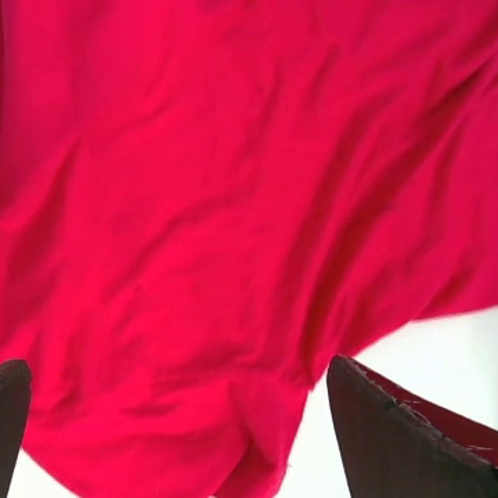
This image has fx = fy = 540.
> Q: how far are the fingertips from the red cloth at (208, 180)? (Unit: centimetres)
around 19.8 centimetres
